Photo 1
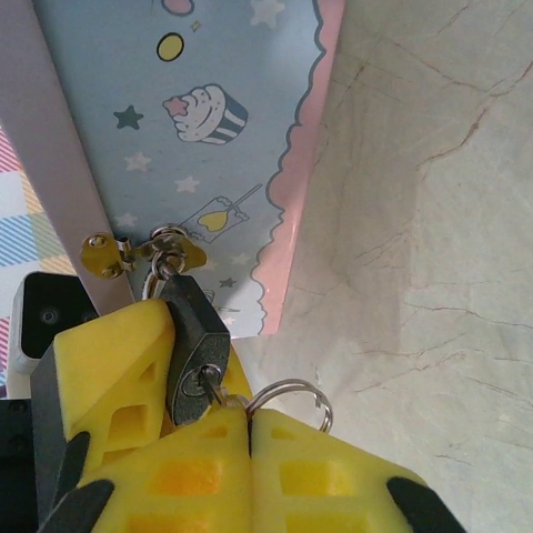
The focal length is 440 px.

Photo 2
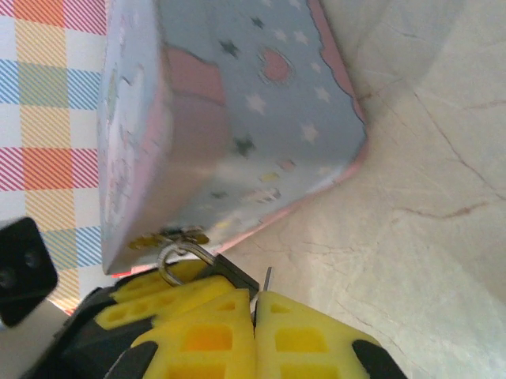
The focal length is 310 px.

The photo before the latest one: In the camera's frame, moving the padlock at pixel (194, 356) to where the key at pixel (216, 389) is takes 0.005 metres to the right, 0.011 metres down and 0.007 metres forward.
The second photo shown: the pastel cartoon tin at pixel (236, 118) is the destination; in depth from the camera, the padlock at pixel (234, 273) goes closer
